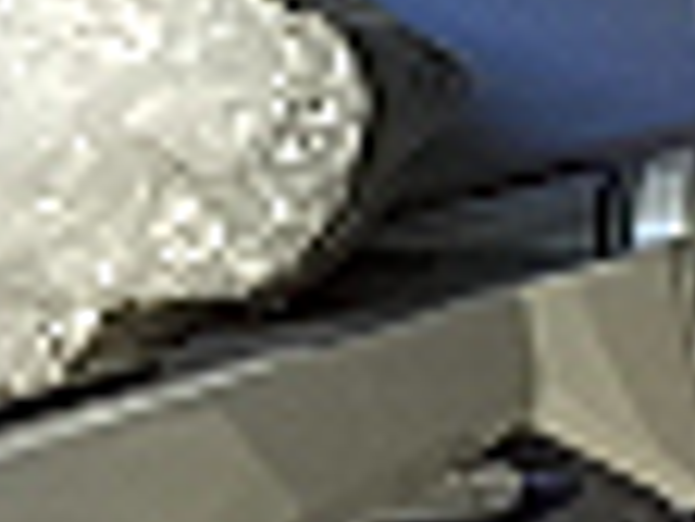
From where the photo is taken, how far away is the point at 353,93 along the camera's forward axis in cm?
28.5

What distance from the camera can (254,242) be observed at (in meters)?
0.277

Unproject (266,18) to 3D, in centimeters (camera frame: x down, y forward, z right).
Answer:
(-5.8, 27.0, -1.9)

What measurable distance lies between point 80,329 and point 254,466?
0.281 ft

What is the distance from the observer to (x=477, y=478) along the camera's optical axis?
0.892ft

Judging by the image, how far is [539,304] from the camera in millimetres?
267

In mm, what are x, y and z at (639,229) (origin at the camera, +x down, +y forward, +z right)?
(-9, 320, 85)

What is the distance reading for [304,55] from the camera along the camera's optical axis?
276mm

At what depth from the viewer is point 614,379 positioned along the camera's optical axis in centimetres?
28.0

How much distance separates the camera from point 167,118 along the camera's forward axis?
25.7 centimetres

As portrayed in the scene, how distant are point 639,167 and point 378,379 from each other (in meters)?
0.171

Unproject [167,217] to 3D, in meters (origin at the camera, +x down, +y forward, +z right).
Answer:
(-0.010, 0.261, -0.039)

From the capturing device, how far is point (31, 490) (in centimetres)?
15.2

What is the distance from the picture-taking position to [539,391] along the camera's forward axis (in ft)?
0.877
